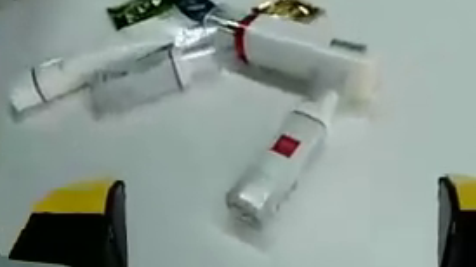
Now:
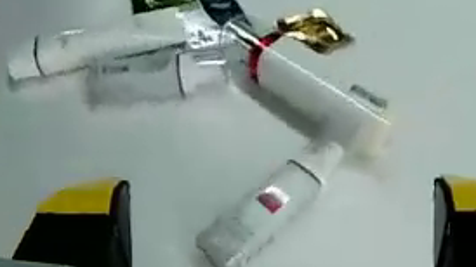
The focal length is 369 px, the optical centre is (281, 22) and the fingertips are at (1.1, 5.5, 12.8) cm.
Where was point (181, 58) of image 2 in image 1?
[173, 54]
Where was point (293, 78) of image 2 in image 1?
[277, 46]
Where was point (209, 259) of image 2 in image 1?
[242, 212]
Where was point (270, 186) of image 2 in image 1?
[281, 135]
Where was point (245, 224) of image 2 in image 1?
[268, 174]
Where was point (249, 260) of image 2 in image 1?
[278, 207]
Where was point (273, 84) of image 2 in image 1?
[260, 57]
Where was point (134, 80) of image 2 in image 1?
[134, 82]
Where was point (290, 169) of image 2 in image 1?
[295, 118]
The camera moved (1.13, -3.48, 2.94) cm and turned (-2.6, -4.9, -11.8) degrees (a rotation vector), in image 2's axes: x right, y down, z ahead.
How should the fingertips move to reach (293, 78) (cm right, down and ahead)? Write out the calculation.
Match in image 1: (277, 46)
Lens distortion: small
With the camera's turn undone = (277, 46) rotated by (2.6, 4.9, 11.8) degrees = (305, 31)
Shift in y = 31 - 78 = -47 px
Pixels from centre = 31 - 22 = 9 px
Depth = (focal length * move down - pixels from centre * move ahead) / shift = (369 * (-3.48) - 9 * 2.94) / (-47) = (-1284.12 - 26.46) / (-47) = -1310.58 / (-47) = 27.9 cm
Right of the camera = (x - centre x) * depth / focal length = (293 - 281) * 27.9 / 369 = 0.9 cm
Down from the camera = (y - centre y) * depth / focal length = (78 - 22) * 27.9 / 369 = 4.2 cm
Offset = (right, down, depth) - fingertips = (0.9, 4.2, 27.9) - (1.1, 5.5, 12.8) = (-0.2, -1.3, 15.1) cm
Between the fingers? no
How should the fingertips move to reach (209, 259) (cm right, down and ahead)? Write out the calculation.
Match in image 1: (242, 212)
Lens distortion: too large to triangulate
Depth ≈ 17.5 cm
Right of the camera ≈ -4.1 cm
Down from the camera ≈ 13.5 cm
Offset = (right, down, depth) - fingertips = (-4.1, 13.5, 17.5) - (1.1, 5.5, 12.8) = (-5.2, 8.0, 4.7) cm
Between the fingers? no
